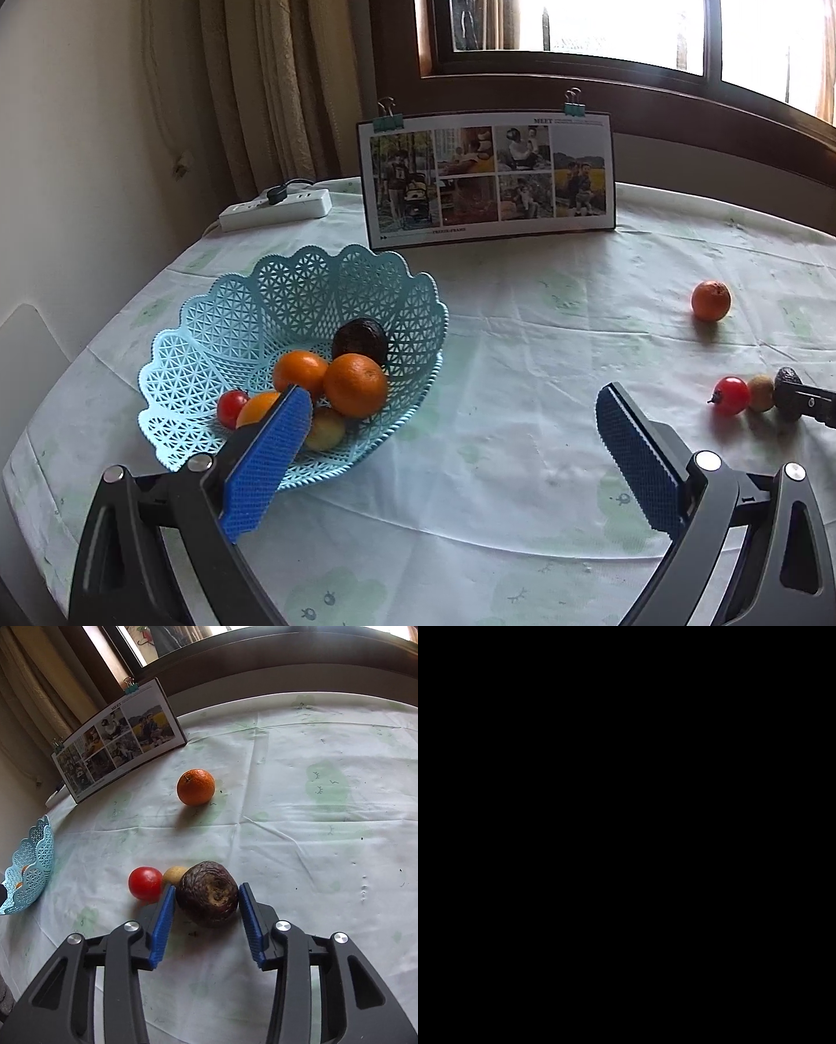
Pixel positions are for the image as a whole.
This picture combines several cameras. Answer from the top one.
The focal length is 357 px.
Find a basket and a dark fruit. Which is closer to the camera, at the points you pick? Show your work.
Basket: pixel (234, 315), depth ≈ 25.8 cm
Dark fruit: pixel (359, 340), depth ≈ 23.0 cm
Depths: 23.0 < 25.8
Closer: dark fruit
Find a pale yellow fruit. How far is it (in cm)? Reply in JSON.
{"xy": [327, 429], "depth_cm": 18.1}
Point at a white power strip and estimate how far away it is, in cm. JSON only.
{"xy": [275, 207], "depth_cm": 46.6}
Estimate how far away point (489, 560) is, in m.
0.135
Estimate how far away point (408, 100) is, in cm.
74.9
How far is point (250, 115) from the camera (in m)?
0.662
